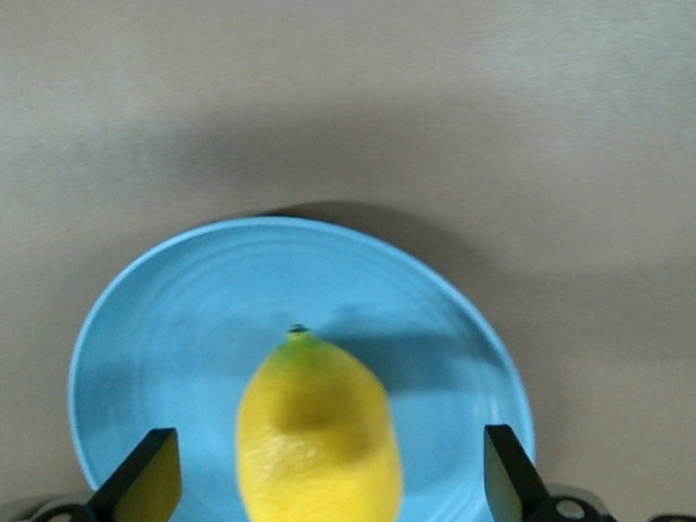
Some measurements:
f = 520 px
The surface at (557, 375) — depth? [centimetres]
Around 21.7 cm.
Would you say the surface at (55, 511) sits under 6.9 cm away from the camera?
No.
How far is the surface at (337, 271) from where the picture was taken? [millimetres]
210 mm.
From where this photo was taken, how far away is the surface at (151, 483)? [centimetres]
The surface at (151, 483) sits about 13.3 cm away.
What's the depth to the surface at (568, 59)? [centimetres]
I'd estimate 18.1 cm.
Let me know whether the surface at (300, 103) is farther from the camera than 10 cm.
Yes.
